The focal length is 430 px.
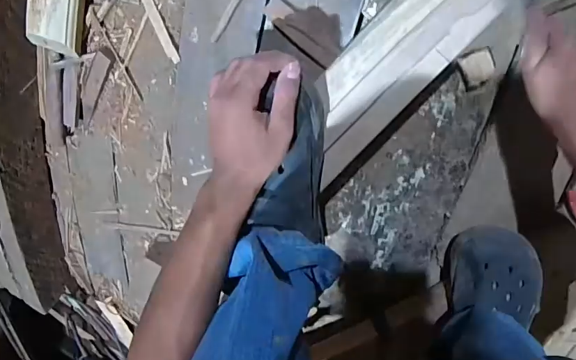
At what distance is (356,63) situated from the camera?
0.413 meters

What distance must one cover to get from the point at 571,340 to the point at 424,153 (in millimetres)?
470

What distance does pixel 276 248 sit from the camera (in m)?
0.390

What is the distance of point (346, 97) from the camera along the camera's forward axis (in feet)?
1.389

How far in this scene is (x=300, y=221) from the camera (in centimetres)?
42.6

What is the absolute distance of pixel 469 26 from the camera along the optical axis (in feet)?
1.198

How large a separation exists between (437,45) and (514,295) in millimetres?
313

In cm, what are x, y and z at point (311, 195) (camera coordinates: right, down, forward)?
(2.4, 1.6, 44.1)

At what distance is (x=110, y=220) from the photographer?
2.369ft

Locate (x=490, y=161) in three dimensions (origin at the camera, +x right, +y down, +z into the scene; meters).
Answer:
(0.248, -0.020, 0.485)

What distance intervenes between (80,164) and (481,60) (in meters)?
0.638

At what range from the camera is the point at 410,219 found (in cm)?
55.5

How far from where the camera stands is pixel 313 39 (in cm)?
45.9

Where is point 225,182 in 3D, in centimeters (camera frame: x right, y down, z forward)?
(-5.4, 0.3, 36.7)

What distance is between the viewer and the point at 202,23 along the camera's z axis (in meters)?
0.491
